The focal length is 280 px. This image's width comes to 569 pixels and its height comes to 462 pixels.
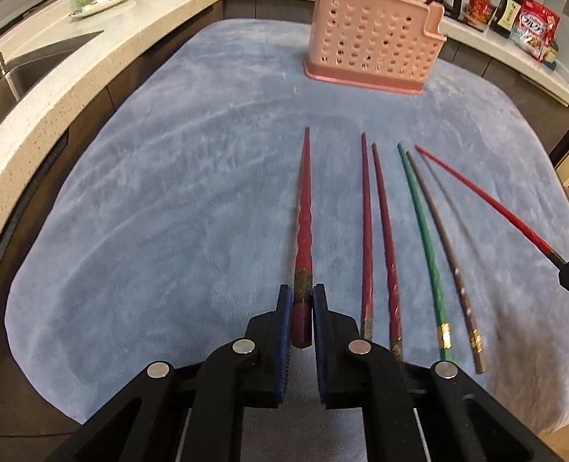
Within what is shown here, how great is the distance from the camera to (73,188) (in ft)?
0.75

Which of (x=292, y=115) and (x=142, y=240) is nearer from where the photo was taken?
(x=142, y=240)

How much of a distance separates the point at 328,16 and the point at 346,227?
0.848 feet

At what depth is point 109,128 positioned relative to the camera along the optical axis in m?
0.27

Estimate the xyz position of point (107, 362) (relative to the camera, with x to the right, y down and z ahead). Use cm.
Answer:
(-13.2, 9.8, 16.1)

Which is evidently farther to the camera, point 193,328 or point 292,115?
point 292,115

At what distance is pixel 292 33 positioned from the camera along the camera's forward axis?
1.427 feet

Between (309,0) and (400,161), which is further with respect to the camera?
(309,0)

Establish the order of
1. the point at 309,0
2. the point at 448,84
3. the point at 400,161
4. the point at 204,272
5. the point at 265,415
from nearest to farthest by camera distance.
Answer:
the point at 265,415 → the point at 204,272 → the point at 400,161 → the point at 448,84 → the point at 309,0

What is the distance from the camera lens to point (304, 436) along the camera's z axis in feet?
0.50

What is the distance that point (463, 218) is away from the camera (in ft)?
0.82

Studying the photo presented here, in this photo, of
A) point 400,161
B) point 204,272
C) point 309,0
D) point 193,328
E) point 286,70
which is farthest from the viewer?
point 309,0

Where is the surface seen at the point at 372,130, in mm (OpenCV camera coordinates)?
(101, -116, 300)

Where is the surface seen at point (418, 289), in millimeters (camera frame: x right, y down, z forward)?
(110, 49, 209)

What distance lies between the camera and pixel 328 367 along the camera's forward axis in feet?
0.23

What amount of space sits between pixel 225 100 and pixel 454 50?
2.400 ft

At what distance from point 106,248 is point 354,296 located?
205 mm

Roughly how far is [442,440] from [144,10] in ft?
2.25

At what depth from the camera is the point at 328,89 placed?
33.6cm

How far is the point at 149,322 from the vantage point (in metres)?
0.18

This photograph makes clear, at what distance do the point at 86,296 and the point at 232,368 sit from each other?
0.19 m

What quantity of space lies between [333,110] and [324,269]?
202mm

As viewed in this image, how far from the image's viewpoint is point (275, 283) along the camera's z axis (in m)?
0.20
